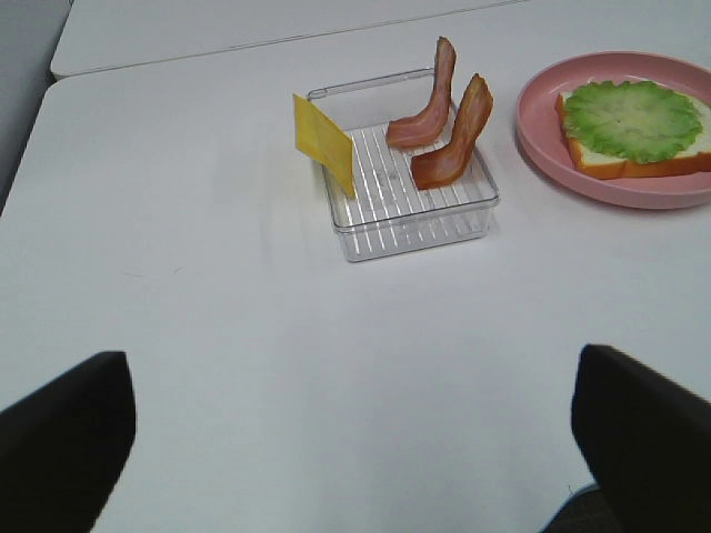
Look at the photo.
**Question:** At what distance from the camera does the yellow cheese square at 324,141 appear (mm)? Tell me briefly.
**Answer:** The estimated depth of the yellow cheese square at 324,141 from the camera is 488 mm.

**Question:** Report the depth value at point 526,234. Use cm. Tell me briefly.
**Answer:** The camera is separated from point 526,234 by 46.1 cm.

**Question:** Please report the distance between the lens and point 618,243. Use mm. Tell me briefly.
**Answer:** Point 618,243 sits 446 mm from the camera.

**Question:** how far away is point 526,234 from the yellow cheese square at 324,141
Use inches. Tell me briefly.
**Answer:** Point 526,234 lies at a distance from the yellow cheese square at 324,141 of about 7.5 in.

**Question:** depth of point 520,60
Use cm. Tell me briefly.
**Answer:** Point 520,60 lies at roughly 62.4 cm from the camera.

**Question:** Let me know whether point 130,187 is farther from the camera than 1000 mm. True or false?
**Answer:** false

